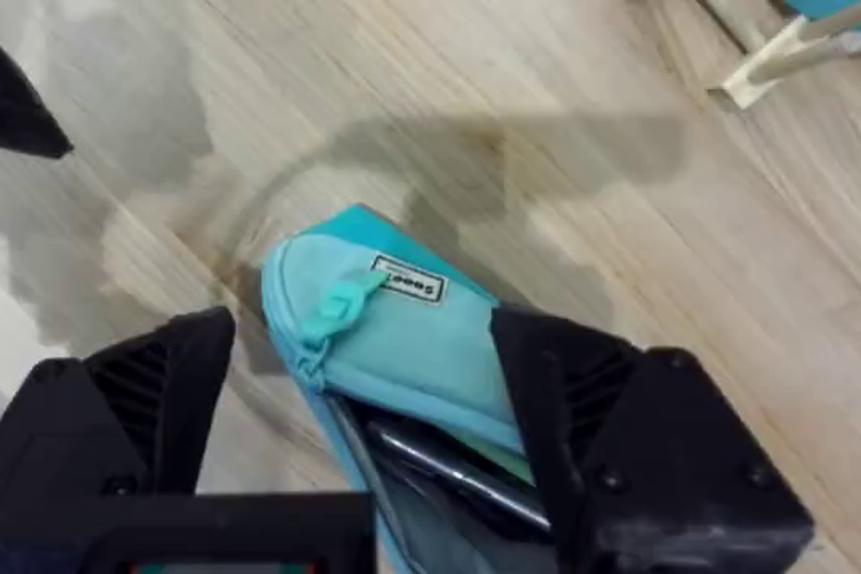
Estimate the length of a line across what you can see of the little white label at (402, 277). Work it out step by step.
Physical span ≈ 3.2 cm
Endpoints: (372, 268), (443, 291)
Span in the image = √((443 - 372)² + (291 - 268)²) = 75 px
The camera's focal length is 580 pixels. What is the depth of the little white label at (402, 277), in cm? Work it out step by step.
Depth = focal length · physical span / span in the image = 580 · 3.2 / 75 = 24.7 cm
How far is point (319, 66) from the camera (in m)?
0.283
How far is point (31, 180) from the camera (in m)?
0.303
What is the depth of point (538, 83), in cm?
27.6
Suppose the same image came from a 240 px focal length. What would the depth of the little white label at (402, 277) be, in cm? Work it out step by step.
Depth = focal length · physical span / span in the image = 240 · 3.2 / 75 = 10.2 cm
